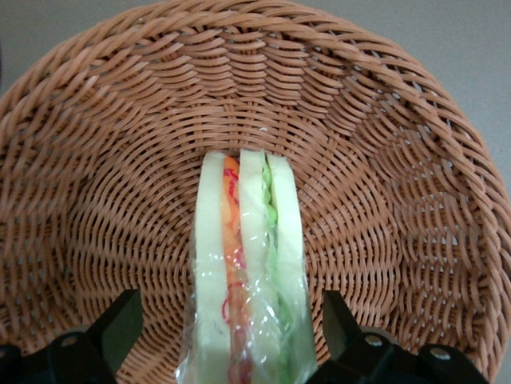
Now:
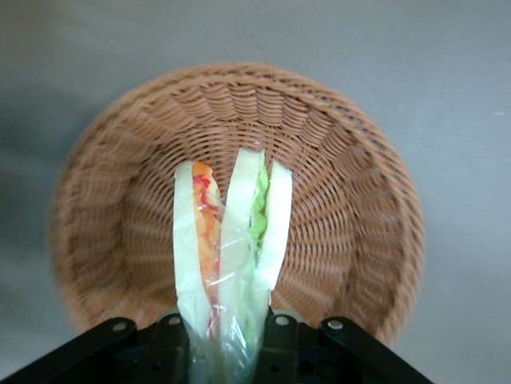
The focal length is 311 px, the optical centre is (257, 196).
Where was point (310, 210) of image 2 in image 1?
[339, 226]
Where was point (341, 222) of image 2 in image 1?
[381, 242]
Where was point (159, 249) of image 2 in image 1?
[122, 280]
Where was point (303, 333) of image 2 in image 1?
on the gripper
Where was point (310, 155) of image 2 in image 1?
[338, 147]
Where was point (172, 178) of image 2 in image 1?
[143, 178]
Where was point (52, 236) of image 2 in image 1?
out of view
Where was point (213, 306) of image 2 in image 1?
moved
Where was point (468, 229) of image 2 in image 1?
out of view
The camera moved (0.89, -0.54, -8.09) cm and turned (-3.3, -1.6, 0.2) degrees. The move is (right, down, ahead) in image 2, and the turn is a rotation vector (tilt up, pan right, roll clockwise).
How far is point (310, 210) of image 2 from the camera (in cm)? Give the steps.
Same point in image 1: (339, 226)
Lens distortion: small
Without the rotation = (339, 226) rotated by (3.3, 1.6, -0.2) degrees = (348, 208)
Disparity in x = 348 - 310 = 38 px
Pixels from centre = 348 - 257 = 91 px
Depth = (focal length × move right - pixels from centre × move ahead) / disparity = (311 × 0.89 - 91 × (-8.09)) / 38 = (276.79 - (-736.19)) / 38 = 1012.98 / 38 = 26.7 cm
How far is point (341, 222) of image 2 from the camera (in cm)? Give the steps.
Same point in image 1: (381, 242)
Lens distortion: small
Without the rotation = (381, 242) rotated by (3.3, 1.6, -0.2) degrees = (390, 224)
Disparity in x = 390 - 341 = 49 px
Pixels from centre = 390 - 257 = 133 px
Depth = (focal length × move right - pixels from centre × move ahead) / disparity = (311 × 0.89 - 133 × (-8.09)) / 49 = (276.79 - (-1075.97)) / 49 = 1352.76 / 49 = 27.6 cm
